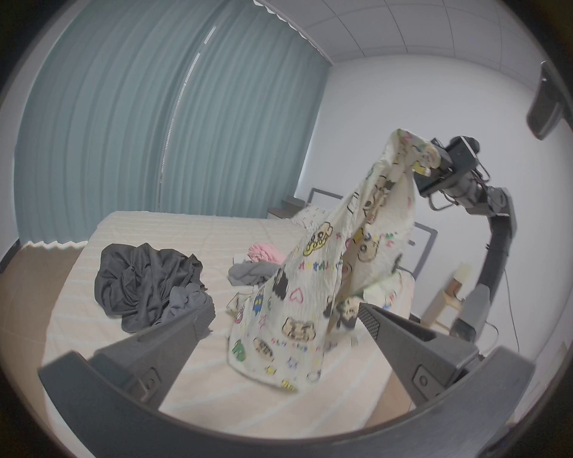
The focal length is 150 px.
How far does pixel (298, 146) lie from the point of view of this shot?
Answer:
193.8 cm
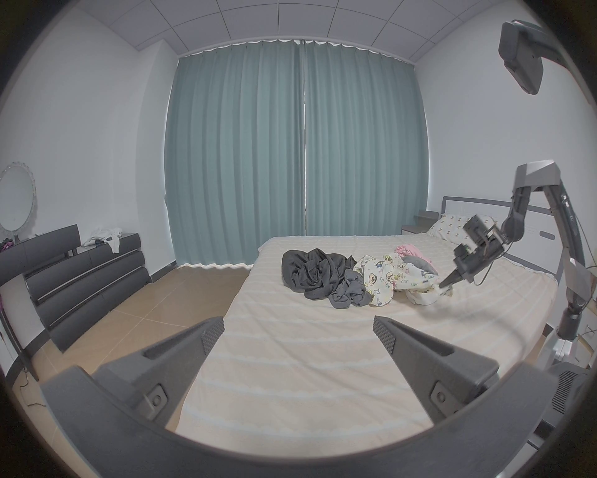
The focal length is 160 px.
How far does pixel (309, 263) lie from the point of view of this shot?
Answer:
67.1 cm
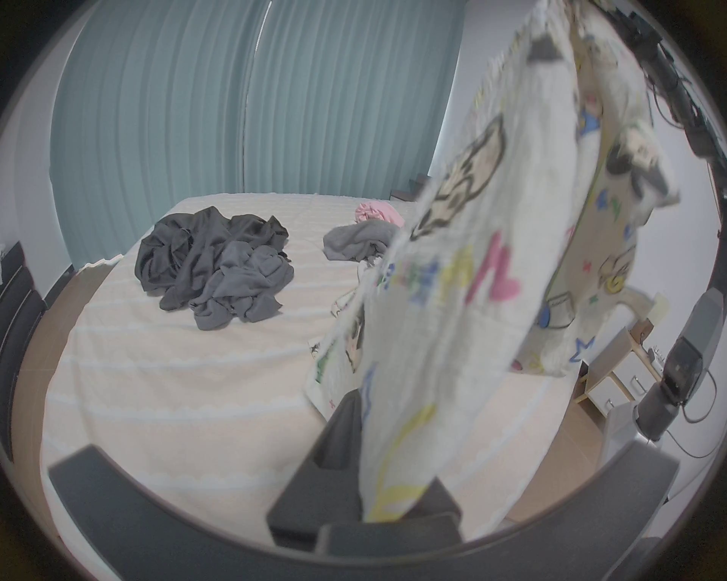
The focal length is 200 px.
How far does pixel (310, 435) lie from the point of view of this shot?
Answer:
17.7 cm
